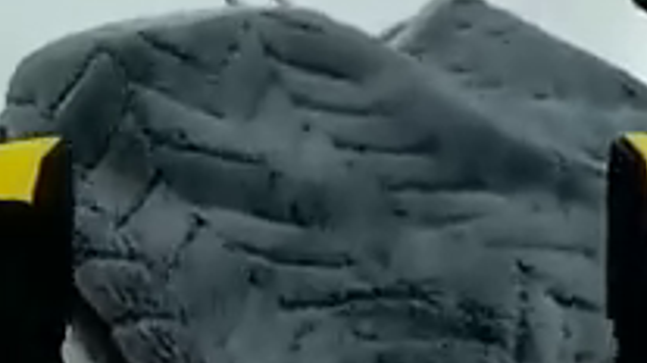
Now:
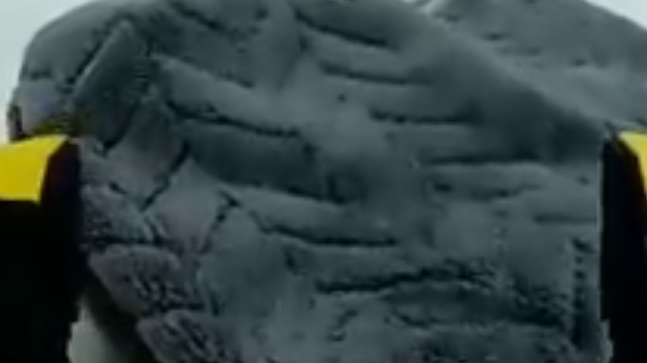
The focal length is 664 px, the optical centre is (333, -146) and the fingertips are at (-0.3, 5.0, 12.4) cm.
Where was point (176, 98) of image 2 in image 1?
[151, 126]
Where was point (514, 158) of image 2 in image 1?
[467, 186]
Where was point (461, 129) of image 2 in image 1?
[419, 159]
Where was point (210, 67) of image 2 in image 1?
[183, 97]
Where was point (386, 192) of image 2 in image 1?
[345, 216]
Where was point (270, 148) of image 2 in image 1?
[237, 174]
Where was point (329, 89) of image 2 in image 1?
[295, 119]
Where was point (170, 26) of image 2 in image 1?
[146, 58]
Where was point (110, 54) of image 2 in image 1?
[91, 83]
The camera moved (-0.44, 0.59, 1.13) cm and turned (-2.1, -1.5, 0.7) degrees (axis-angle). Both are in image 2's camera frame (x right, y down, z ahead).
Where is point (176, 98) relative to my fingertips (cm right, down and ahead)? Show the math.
Same point in image 1: (151, 126)
Lens distortion: too large to triangulate
Depth: about 14.7 cm
Right of the camera: about -3.7 cm
Down from the camera: about 5.8 cm
From the fingertips = (right, down, depth) - fingertips = (-3.7, 5.8, 14.7) - (-0.3, 5.0, 12.4) = (-3.4, 0.8, 2.3) cm
Is that point where the fingertips would close? no
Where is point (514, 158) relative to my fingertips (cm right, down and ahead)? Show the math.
Same point in image 1: (467, 186)
Lens distortion: too large to triangulate
Depth: about 15.7 cm
Right of the camera: about 4.8 cm
Down from the camera: about 8.0 cm
From the fingertips = (right, down, depth) - fingertips = (4.8, 8.0, 15.7) - (-0.3, 5.0, 12.4) = (5.1, 3.0, 3.3) cm
Is that point where the fingertips would close? no
